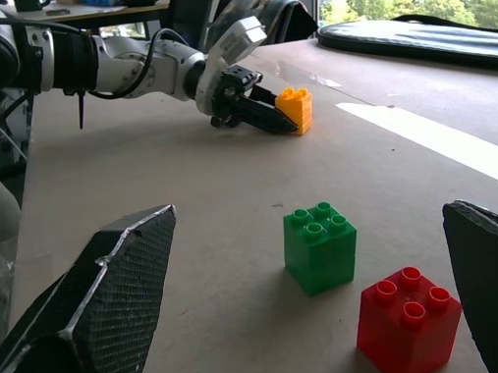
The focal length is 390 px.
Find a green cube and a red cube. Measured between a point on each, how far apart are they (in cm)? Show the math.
Green cube: at (320, 237), depth ≈ 20.8 cm
Red cube: at (408, 315), depth ≈ 15.4 cm
Offset across the image ≈ 3.7 cm
Depth offset = 20.8 − 15.4 = 5.4 cm
Straight-line distance = √(offset across the image² + depth offset²) = √(3.7² + 5.4²) = 6.5 cm
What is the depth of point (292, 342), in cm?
19.3
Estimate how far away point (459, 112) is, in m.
0.44
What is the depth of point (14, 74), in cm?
33.1
